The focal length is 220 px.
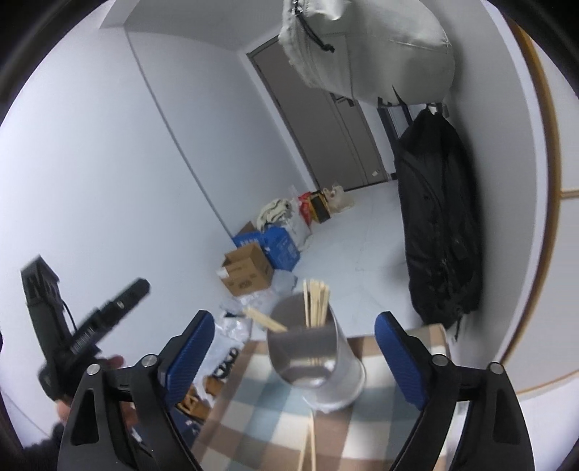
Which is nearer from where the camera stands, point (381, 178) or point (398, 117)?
point (398, 117)

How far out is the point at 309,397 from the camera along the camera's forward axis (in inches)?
10.97

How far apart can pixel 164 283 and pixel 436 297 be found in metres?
1.174

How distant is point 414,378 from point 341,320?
3.276 feet

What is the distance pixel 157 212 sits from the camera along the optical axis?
104.3 cm

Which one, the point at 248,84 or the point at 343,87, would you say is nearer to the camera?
the point at 343,87

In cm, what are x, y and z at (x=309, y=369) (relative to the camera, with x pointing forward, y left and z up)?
(27.4, -1.9, -16.1)

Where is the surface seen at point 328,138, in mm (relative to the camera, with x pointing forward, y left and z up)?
(2214, -360, 1243)

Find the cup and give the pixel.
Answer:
(318, 362)

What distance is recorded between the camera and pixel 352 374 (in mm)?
287

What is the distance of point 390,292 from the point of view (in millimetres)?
1002

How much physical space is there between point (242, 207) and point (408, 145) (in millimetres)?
1464

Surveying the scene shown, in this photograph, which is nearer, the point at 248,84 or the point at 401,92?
the point at 401,92

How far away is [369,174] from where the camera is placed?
2298mm

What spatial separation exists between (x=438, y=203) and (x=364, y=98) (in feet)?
0.617

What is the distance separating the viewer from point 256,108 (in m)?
1.969

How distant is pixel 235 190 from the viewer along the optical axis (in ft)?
5.262

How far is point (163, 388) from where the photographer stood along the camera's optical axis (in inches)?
2.37
